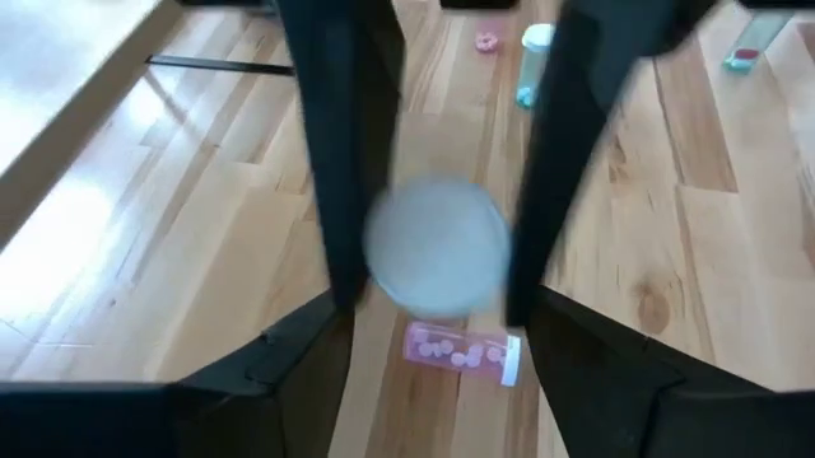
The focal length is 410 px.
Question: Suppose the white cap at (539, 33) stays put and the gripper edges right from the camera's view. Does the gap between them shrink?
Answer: yes

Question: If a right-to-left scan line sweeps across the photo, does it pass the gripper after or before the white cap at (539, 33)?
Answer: after

